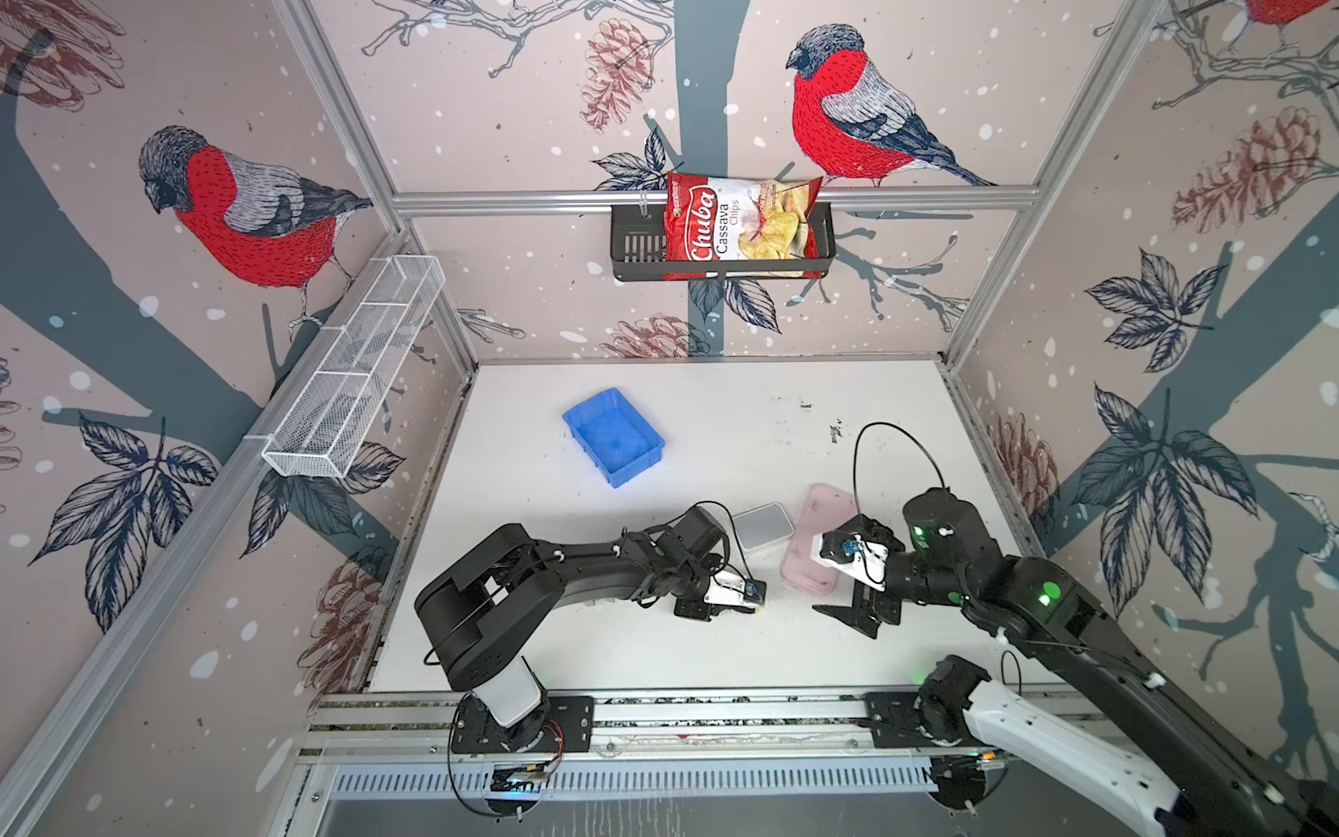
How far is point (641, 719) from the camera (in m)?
0.77
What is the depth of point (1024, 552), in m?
0.94
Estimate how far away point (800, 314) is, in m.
1.19
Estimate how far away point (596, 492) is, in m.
1.02
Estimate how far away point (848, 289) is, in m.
1.15
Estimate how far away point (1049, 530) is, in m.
0.96
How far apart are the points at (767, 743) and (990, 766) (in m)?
0.31
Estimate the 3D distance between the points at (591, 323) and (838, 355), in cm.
61.8
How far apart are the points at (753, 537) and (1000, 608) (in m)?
0.48
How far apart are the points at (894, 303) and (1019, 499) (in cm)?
48.8
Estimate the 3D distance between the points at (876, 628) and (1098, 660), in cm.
22.8
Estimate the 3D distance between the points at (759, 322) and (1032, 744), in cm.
88.8
